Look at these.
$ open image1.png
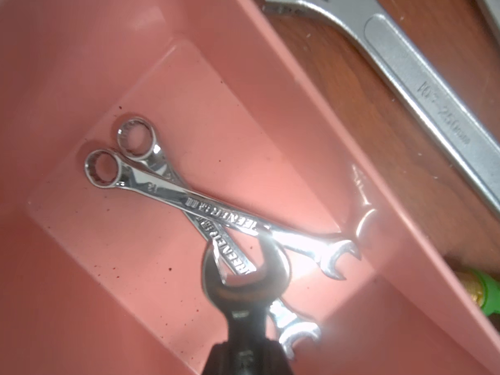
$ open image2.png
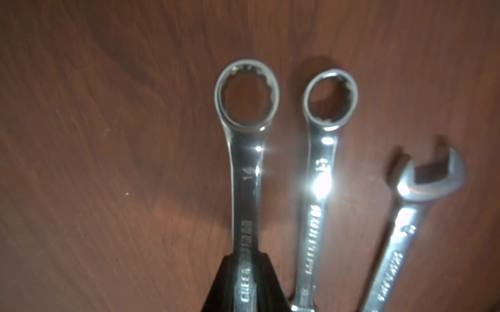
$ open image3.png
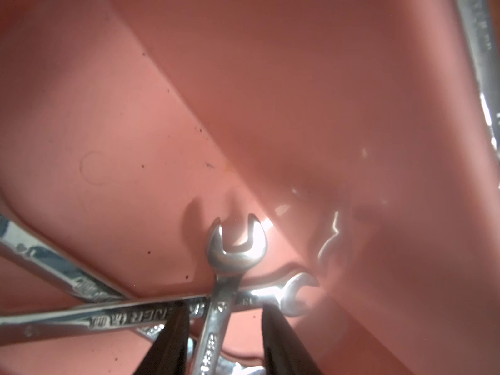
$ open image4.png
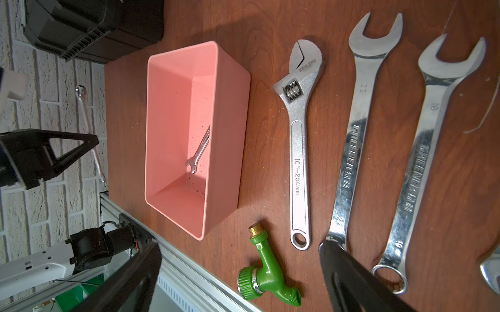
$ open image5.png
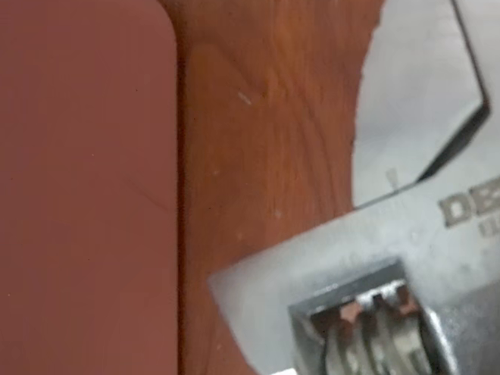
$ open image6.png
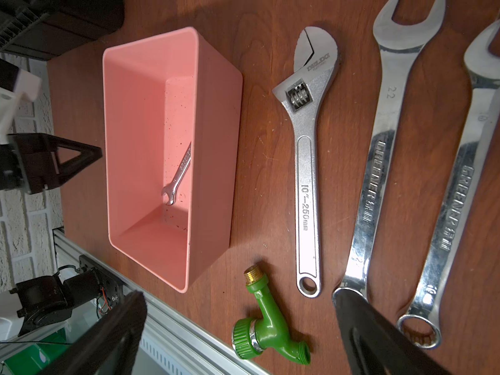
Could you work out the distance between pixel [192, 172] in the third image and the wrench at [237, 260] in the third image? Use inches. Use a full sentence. The distance separating pixel [192, 172] in the third image and the wrench at [237, 260] in the third image is roughly 1.7 inches.
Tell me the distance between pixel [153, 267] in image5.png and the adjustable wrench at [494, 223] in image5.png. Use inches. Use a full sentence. The distance of pixel [153, 267] in image5.png from the adjustable wrench at [494, 223] in image5.png is about 3.8 inches.
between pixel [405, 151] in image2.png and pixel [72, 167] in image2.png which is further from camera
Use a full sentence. When pixel [405, 151] in image2.png and pixel [72, 167] in image2.png are compared by camera distance, the farther is pixel [72, 167] in image2.png.
